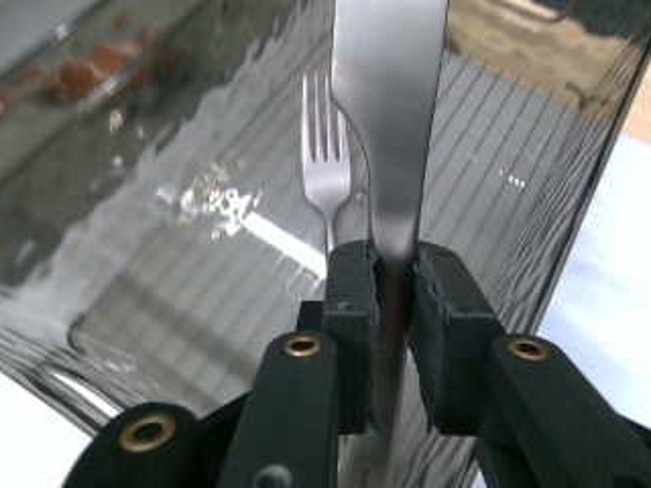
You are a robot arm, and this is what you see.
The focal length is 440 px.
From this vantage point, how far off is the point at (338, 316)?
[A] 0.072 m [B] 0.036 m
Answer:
A
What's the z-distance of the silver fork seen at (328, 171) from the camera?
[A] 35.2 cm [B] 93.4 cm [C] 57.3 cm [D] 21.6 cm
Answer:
D
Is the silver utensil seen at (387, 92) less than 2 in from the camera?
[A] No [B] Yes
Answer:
A
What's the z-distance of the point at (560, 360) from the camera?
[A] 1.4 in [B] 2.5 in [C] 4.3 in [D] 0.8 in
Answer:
B
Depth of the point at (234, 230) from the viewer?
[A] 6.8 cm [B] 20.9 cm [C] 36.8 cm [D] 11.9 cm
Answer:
B
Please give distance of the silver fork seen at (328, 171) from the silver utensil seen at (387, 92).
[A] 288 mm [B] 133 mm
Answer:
B
